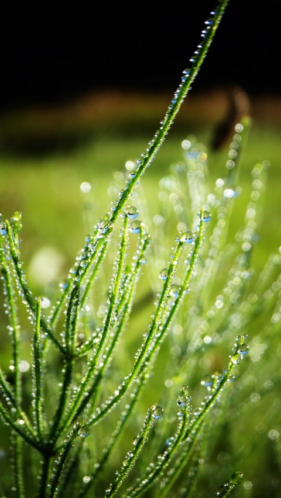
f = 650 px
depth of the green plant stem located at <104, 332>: 6.9 in
